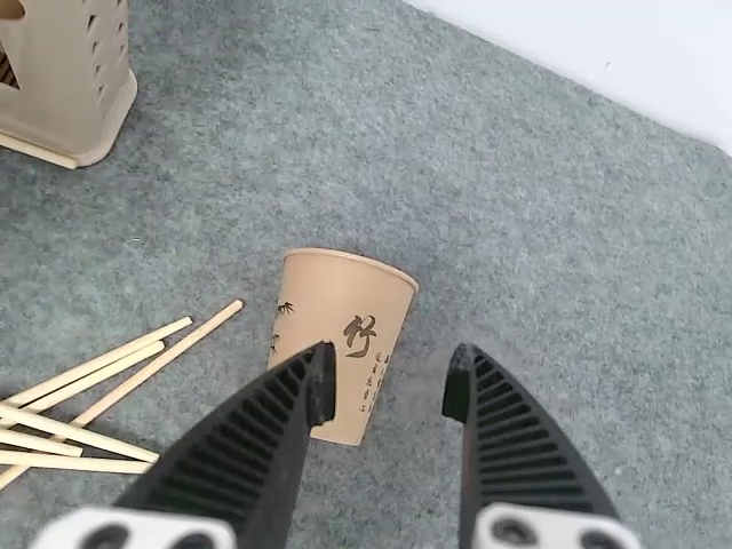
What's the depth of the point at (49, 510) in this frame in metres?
Roughly 0.234 m.
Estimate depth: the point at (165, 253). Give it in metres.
The point at (165, 253) sits about 0.286 m away.
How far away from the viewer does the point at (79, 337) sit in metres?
Estimated at 0.259 m.
